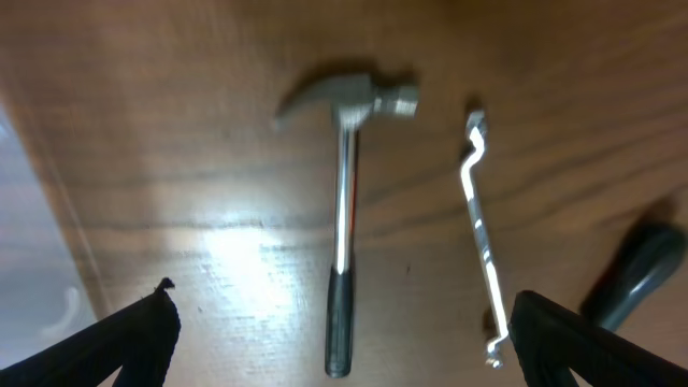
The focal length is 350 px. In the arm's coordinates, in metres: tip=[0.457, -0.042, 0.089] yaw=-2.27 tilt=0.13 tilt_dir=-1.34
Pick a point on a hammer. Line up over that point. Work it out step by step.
Hammer: pixel (343, 215)
Going straight down, the gripper lands at: (327, 197)
Error right in the image ~ 0.008 m
Error up in the image ~ -0.010 m
Image right, in the arm's axes = (cos(yaw), sin(yaw)) = (cos(-2.27), sin(-2.27)) = (-0.644, -0.765)
Image up, in the arm's axes = (-sin(yaw), cos(yaw)) = (0.765, -0.644)
Move = error right * image right + error up * image up = 0.008 * (-0.644, -0.765) + (-0.010) * (0.765, -0.644) = (-0.013, 0.000) m
Target = tip + move = (0.457, -0.042) + (-0.013, 0.000) = (0.444, -0.042) m
Distance to move = sqrt((-0.013)**2 + 0.000**2) = 0.013 m
Lined up already (within 0.02 m)? 0.013 < 0.02, so yes
